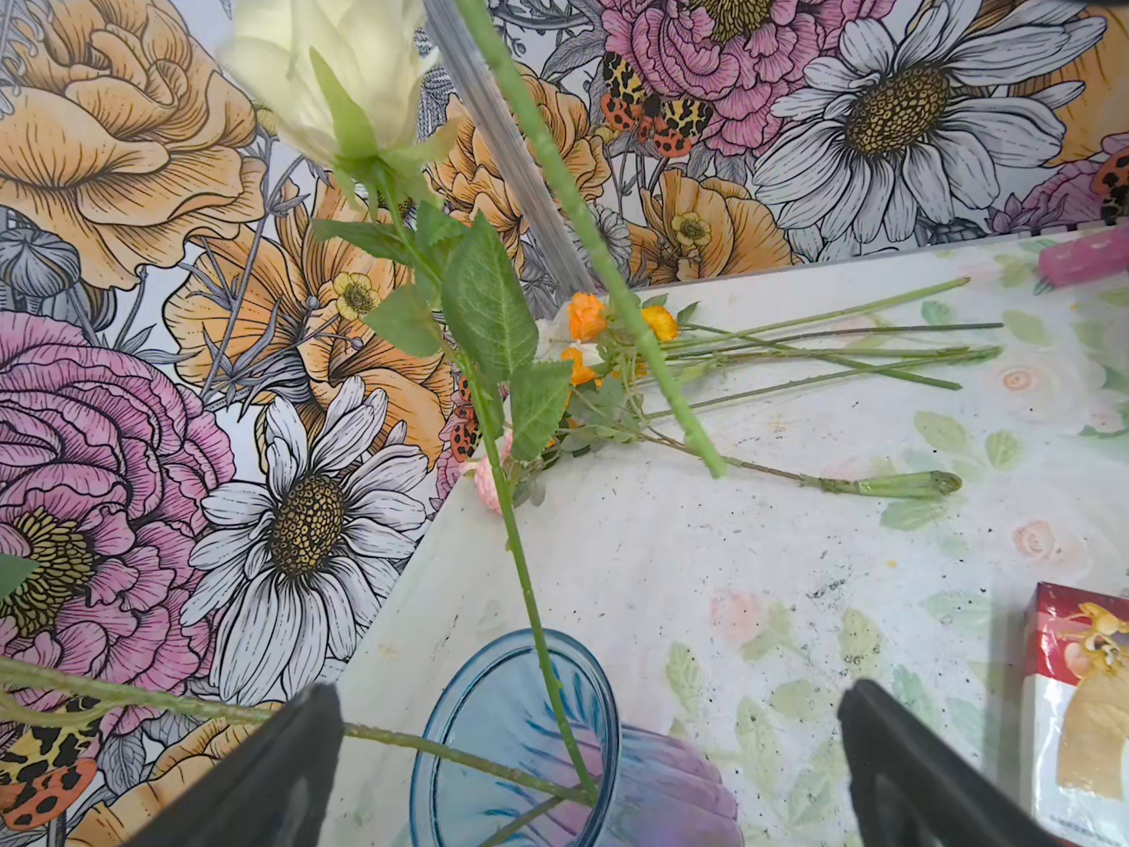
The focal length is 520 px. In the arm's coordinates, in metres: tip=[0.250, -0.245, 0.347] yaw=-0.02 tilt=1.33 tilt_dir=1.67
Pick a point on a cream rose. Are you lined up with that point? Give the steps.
Cream rose: at (347, 18)
Where the gripper would land if it went straight down: below the picture
Error right in the picture ≈ -0.042 m
Error up in the picture ≈ 0.192 m
Picture right, in the arm's axes = (cos(yaw), sin(yaw)) = (cos(-0.02), sin(-0.02)) = (1.000, -0.020)
Picture up, in the arm's axes = (-sin(yaw), cos(yaw)) = (0.020, 1.000)
Move = error right × picture right + error up × picture up = -0.042 × (1.000, -0.020) + 0.192 × (0.020, 1.000) = (-0.038, 0.193) m
Target = tip + move = (0.250, -0.245) + (-0.038, 0.193) = (0.212, -0.052) m
Distance to move = √((-0.038)² + 0.193²) = 0.197 m
Lined up (within 0.02 m)? 0.197 ≥ 0.02, so no
